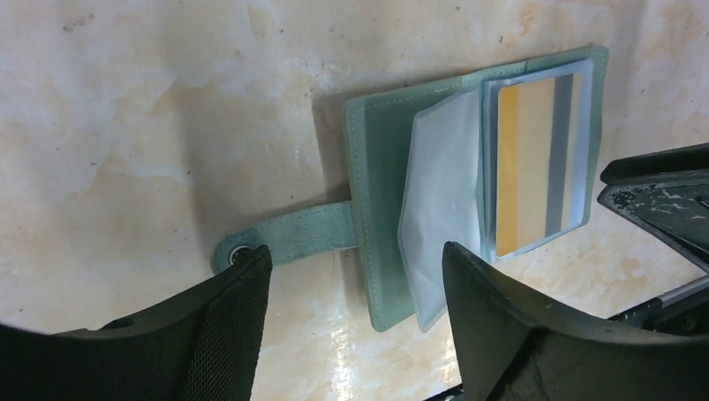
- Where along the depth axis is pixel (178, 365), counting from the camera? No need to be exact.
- 7 centimetres
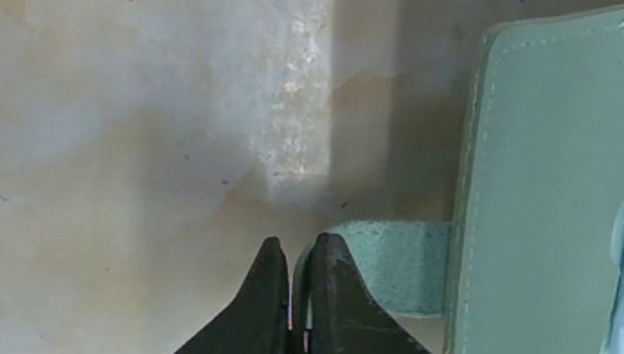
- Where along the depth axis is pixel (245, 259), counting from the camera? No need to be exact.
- 16 centimetres
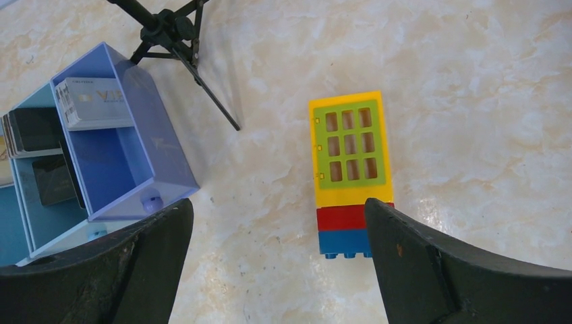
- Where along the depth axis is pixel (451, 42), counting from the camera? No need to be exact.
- 27 centimetres
